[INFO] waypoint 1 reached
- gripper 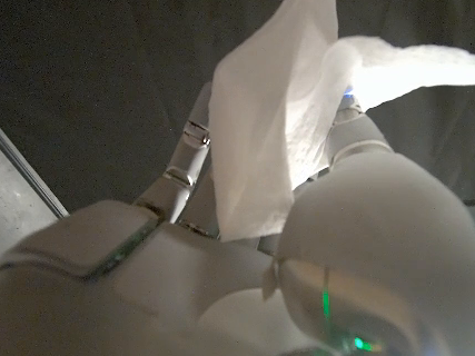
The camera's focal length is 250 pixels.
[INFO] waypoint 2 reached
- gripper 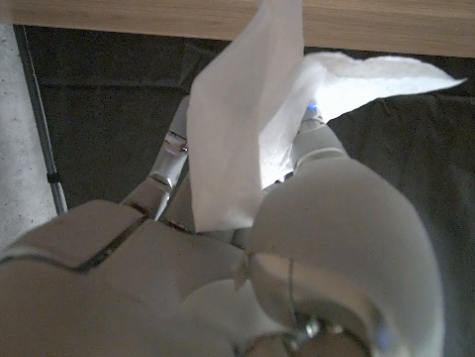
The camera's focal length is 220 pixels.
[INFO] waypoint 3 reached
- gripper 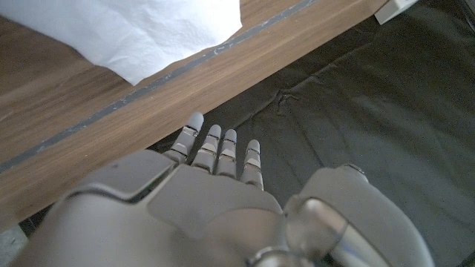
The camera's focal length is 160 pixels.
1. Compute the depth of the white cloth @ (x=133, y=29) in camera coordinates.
Roughly 142 millimeters.
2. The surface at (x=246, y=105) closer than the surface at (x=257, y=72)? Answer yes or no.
No.
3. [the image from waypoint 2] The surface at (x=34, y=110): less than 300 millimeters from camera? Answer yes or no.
No.
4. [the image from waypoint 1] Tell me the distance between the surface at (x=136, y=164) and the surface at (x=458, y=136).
Roughly 858 millimeters.
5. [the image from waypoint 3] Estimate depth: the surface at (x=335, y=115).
Roughly 523 millimeters.
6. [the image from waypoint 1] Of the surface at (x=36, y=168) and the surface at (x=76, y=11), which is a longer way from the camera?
The surface at (x=36, y=168).
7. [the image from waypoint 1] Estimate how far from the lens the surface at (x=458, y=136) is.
Roughly 632 millimeters.
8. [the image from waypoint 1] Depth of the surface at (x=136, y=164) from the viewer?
Roughly 659 millimeters.
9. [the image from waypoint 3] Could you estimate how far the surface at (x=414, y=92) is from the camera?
Roughly 555 millimeters.
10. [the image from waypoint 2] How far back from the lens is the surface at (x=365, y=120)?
Roughly 482 millimeters.
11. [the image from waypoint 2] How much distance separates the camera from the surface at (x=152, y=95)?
Roughly 488 millimeters.
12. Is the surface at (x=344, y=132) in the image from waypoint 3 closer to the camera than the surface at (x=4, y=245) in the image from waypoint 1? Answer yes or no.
Yes.
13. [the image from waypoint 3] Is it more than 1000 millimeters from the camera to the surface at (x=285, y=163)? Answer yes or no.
No.
